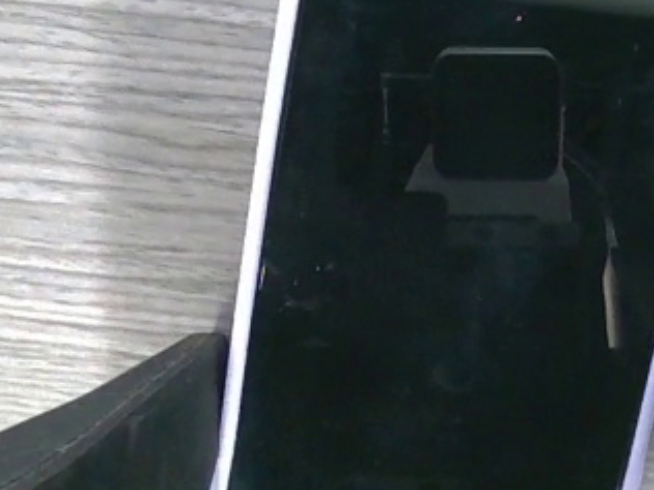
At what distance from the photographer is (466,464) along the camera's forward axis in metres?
0.146

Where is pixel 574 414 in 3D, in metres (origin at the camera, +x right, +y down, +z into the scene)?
(0.045, 0.031, 0.142)

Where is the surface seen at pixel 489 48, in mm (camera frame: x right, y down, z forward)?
(27, -33, 134)

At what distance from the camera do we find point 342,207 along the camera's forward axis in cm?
14.2

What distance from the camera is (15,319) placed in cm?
15.9

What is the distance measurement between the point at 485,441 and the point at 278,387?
0.128 feet

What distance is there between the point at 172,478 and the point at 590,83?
92 mm

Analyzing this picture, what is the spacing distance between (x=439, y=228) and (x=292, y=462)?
0.051 meters

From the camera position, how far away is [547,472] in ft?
0.474

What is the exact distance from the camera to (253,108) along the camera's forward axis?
5.77 inches

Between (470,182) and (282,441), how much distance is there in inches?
2.30

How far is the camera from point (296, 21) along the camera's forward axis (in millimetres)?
139

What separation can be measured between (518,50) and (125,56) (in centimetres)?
6.8

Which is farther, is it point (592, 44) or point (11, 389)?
point (11, 389)

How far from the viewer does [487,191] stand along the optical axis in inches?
5.41

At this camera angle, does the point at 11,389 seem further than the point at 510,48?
Yes

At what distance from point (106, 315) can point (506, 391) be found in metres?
0.075

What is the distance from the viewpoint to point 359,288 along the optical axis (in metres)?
0.144

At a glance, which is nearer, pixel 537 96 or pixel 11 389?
pixel 537 96

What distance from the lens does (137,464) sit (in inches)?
4.47

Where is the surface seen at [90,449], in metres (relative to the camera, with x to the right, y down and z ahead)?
(-0.027, 0.024, 0.100)
